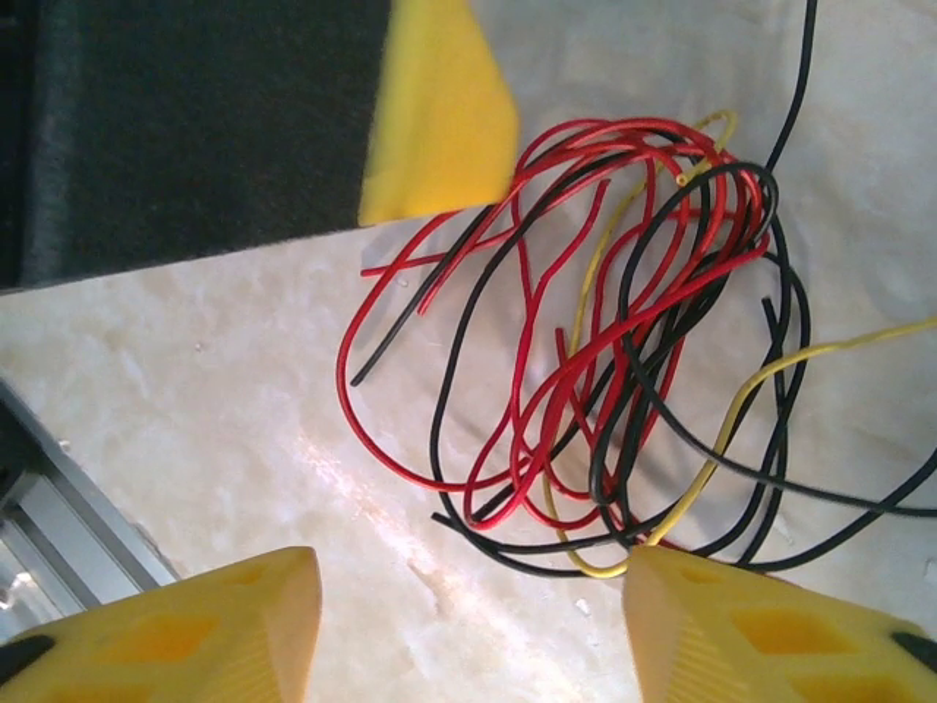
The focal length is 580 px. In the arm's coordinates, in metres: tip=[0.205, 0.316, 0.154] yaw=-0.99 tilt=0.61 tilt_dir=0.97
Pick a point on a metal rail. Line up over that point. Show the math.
Metal rail: pixel (59, 529)
Where the gripper would land: (558, 486)
Offset right in the picture ≈ -0.251 m
Offset up in the picture ≈ -0.029 m
Picture right, in the arm's axes = (cos(yaw), sin(yaw)) = (cos(-0.99), sin(-0.99)) = (0.549, -0.836)
Picture up, in the arm's axes = (-sin(yaw), cos(yaw)) = (0.836, 0.549)
Move = offset right * picture right + offset up * picture up = -0.251 * (0.549, -0.836) + (-0.029) * (0.836, 0.549) = (-0.162, 0.194) m
Target = tip + move = (0.205, 0.316) + (-0.162, 0.194) = (0.043, 0.510) m
Distance to move = sqrt((-0.162)^2 + 0.194^2) = 0.253 m
Lined up before the move (within 0.02 m)? 0.253 >= 0.02, so no
